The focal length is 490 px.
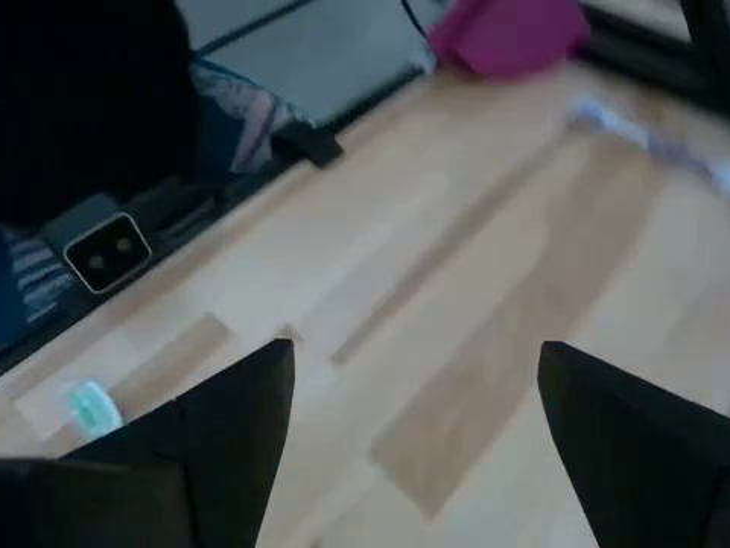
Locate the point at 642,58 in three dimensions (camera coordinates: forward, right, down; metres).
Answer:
(0.439, 0.250, -0.194)

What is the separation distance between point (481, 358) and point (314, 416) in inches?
4.00

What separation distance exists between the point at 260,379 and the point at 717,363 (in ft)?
0.994

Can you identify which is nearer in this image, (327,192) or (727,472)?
(727,472)

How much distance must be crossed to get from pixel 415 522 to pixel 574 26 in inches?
16.26

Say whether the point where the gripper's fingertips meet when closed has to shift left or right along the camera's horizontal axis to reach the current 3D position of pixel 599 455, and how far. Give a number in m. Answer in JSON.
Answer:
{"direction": "right", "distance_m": 0.027}

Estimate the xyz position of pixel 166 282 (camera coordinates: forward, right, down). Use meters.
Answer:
(0.322, -0.129, 0.005)

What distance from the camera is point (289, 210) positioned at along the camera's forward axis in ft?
1.175

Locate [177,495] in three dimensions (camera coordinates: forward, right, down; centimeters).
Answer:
(5.7, -2.2, 2.6)

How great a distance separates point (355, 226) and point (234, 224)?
0.279 ft

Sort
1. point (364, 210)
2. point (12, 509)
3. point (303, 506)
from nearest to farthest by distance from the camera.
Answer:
point (12, 509)
point (303, 506)
point (364, 210)

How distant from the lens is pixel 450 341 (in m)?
0.295

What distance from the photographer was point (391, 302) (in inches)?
12.28

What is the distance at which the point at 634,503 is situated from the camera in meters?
0.073

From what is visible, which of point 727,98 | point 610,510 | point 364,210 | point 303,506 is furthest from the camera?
point 727,98

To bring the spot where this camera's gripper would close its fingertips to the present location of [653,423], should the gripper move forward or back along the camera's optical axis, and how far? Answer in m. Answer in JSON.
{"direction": "back", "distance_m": 0.040}

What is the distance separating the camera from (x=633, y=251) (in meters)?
0.333

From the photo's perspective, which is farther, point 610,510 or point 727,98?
point 727,98

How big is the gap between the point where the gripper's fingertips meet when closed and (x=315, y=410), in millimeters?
177

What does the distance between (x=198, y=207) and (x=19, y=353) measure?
0.143 m

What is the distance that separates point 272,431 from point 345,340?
0.680 ft

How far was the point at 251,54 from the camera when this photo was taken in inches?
77.29

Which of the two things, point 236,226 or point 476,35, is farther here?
point 476,35

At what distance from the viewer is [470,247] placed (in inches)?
13.25

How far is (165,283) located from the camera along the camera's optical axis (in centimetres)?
32.2

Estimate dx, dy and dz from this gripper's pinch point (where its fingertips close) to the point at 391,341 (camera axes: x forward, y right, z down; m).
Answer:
(0.187, 0.004, 0.022)

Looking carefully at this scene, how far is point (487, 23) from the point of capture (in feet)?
1.356
